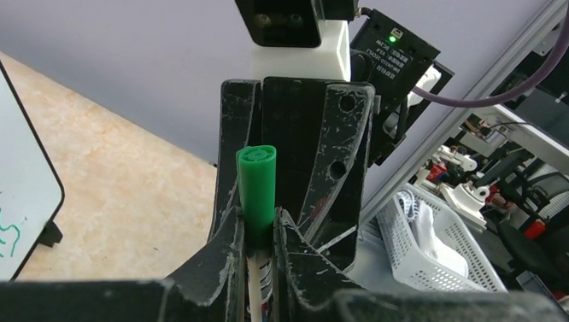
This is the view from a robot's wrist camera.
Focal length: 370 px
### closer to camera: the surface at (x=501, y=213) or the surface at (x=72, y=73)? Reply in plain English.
The surface at (x=72, y=73) is in front.

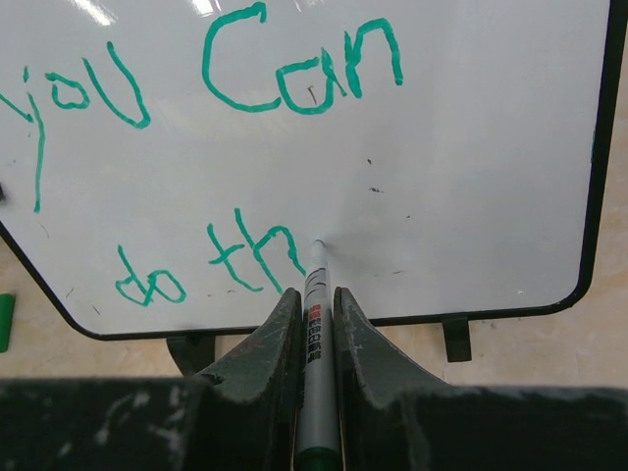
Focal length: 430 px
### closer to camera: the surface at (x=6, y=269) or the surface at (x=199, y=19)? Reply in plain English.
The surface at (x=199, y=19) is in front.

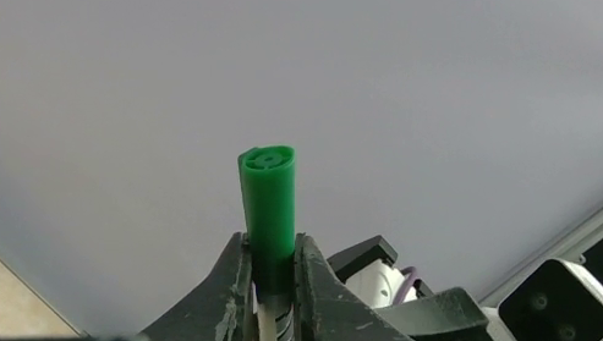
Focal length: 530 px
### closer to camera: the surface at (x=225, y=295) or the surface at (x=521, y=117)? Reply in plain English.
The surface at (x=225, y=295) is in front.

